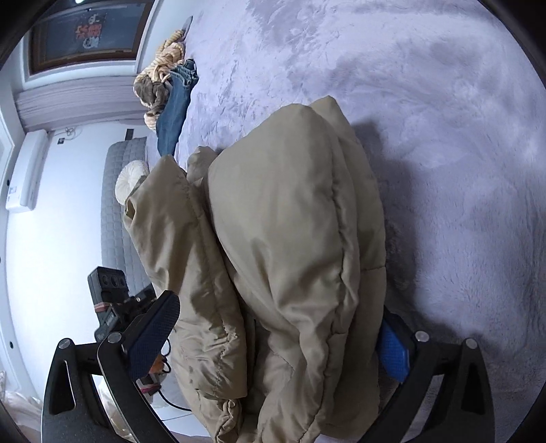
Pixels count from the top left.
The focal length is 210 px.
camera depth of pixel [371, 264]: 3.4 inches
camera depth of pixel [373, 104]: 4.2 inches
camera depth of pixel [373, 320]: 3.2 inches
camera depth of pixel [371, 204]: 3.3 inches
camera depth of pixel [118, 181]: 54.2 inches
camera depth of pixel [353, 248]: 3.0 inches
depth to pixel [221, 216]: 4.5 inches
